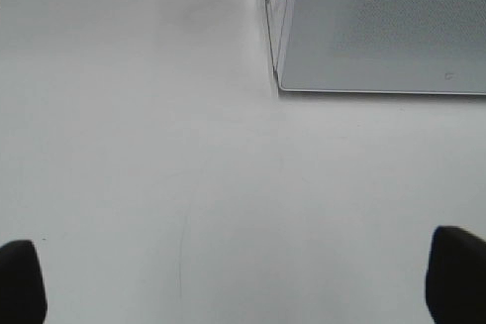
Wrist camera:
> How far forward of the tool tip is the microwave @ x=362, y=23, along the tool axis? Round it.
approximately 38 centimetres
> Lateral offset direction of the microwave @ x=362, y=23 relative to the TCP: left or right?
right
